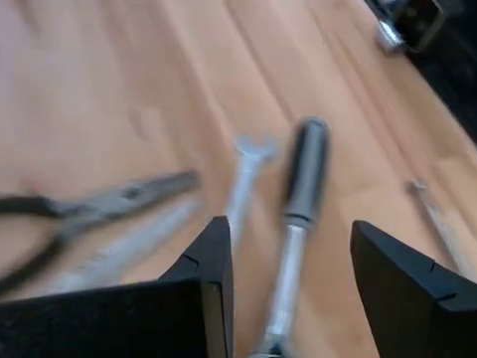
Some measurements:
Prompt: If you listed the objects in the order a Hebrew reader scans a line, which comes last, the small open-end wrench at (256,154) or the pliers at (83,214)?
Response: the pliers

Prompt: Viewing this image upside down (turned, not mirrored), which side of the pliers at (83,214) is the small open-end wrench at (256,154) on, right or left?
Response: left

